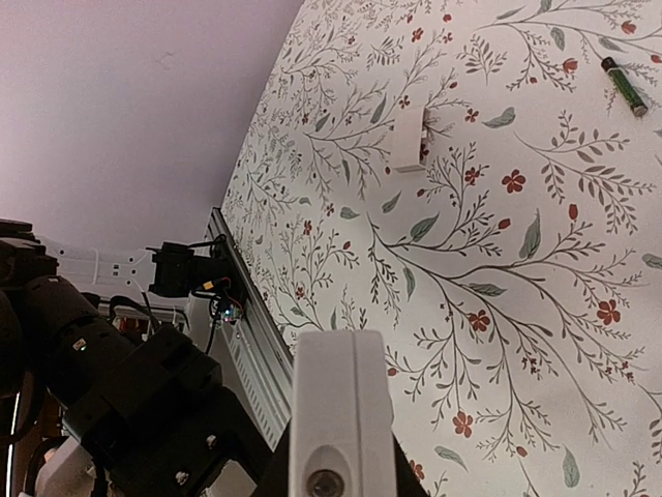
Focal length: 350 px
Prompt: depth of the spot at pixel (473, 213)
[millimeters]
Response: About 237 mm

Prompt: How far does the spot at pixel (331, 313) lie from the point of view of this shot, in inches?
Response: About 14.0 in

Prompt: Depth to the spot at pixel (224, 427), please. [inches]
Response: About 5.1 in

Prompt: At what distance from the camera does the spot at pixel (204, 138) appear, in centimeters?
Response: About 68.1 cm

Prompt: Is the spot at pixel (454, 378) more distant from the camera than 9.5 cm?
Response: Yes

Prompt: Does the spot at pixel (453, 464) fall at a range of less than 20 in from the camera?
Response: Yes

